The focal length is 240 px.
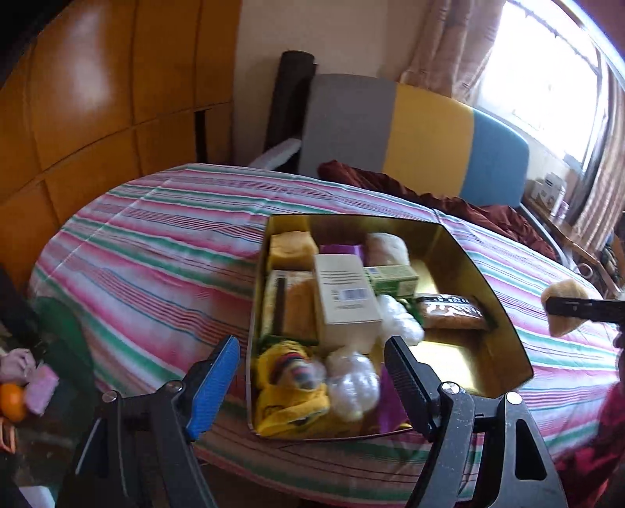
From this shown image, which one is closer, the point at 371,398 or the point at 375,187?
the point at 371,398

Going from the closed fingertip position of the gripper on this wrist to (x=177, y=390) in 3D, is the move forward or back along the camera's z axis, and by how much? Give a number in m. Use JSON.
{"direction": "back", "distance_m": 0.064}

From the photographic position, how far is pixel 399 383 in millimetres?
88

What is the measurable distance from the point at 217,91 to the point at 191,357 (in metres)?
1.259

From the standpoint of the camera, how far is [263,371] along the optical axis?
6.44 inches

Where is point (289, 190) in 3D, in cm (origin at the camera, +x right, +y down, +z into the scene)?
(-4.6, -17.4, 48.5)

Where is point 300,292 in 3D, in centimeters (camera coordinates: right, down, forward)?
(-1.0, 2.0, 24.9)

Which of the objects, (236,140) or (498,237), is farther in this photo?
(236,140)

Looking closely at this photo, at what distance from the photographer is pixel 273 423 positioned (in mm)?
138

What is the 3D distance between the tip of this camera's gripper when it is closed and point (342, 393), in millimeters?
61

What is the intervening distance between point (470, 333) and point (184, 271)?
37.8 cm

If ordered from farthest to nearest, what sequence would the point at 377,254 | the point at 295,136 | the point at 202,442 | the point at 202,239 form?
the point at 295,136
the point at 202,239
the point at 377,254
the point at 202,442

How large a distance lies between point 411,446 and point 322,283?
17.1cm

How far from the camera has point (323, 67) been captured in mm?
872

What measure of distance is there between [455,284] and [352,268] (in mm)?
180

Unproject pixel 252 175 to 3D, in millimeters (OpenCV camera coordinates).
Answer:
(-142, -238, 541)

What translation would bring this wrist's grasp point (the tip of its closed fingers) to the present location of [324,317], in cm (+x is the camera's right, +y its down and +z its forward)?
(1.1, 0.0, 5.7)

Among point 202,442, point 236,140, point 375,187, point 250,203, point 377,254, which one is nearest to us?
point 202,442

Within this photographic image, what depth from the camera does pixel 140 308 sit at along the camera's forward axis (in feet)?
0.765

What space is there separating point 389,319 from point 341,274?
6.2cm

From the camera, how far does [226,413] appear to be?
16.8 centimetres

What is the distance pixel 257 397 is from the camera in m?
0.156

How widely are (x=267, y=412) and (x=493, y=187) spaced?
3.939 feet

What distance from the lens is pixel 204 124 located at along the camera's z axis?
88.0cm

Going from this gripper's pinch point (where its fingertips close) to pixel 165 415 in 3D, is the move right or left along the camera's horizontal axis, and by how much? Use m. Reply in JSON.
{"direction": "left", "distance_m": 0.045}

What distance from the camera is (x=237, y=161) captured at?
1.304 meters

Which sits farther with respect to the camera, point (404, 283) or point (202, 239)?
point (202, 239)
